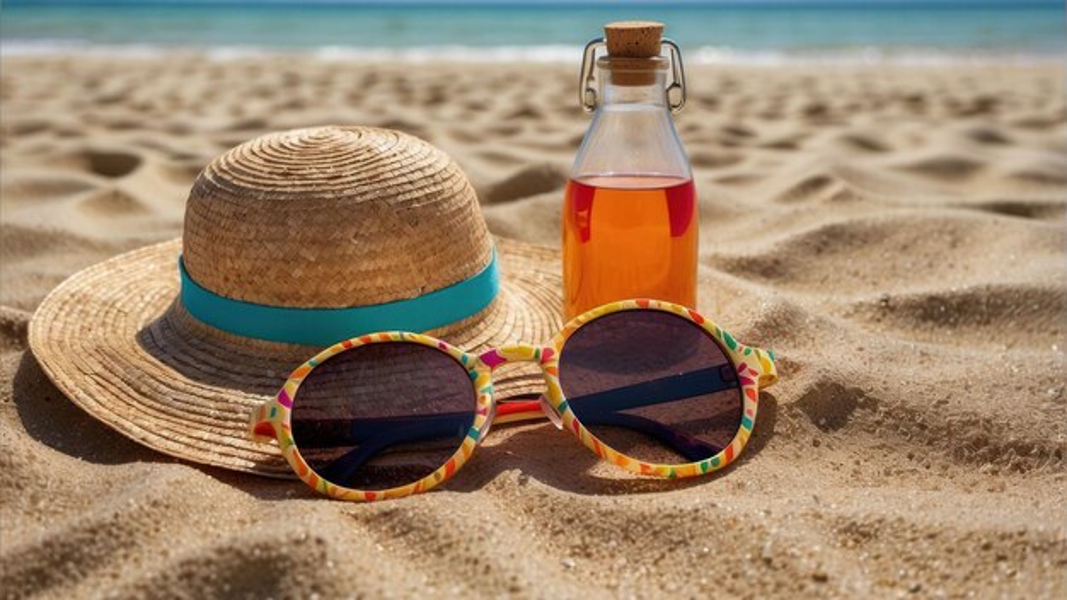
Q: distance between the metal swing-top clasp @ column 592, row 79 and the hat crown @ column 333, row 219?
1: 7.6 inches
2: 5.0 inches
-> 1
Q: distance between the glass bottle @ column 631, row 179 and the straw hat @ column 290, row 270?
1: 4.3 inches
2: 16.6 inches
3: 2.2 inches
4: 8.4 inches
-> 4
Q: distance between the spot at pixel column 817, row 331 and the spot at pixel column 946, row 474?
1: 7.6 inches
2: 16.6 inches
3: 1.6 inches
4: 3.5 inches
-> 1
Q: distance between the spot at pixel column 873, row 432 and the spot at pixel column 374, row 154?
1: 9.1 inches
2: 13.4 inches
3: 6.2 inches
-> 2
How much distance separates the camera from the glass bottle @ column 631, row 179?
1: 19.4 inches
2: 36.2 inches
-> 2
